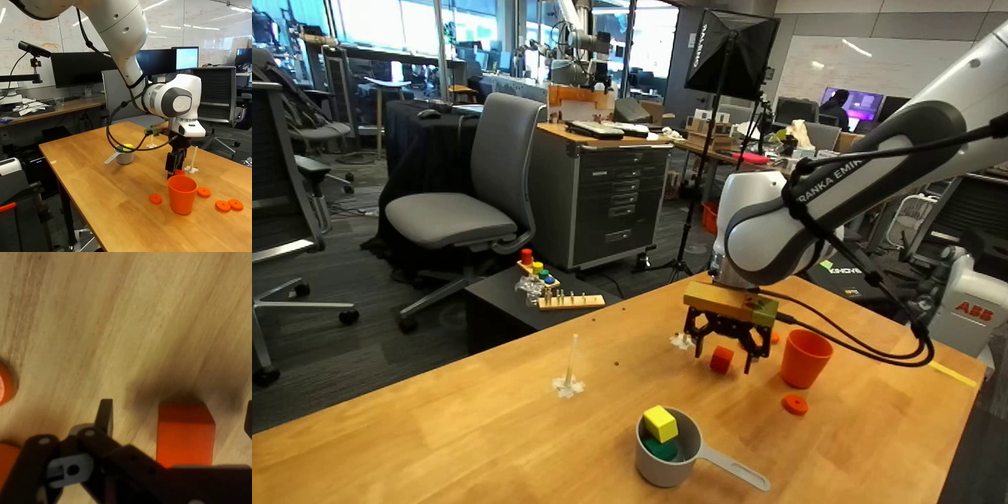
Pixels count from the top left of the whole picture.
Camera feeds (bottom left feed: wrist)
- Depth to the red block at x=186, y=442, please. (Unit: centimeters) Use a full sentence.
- The camera sees the red block at x=186, y=442 at a depth of 14.9 centimetres.
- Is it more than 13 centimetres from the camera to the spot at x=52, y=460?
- No
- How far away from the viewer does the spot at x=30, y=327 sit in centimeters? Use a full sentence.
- The spot at x=30, y=327 sits 17.1 centimetres from the camera.
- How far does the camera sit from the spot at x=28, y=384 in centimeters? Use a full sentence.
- The camera is separated from the spot at x=28, y=384 by 18.3 centimetres.
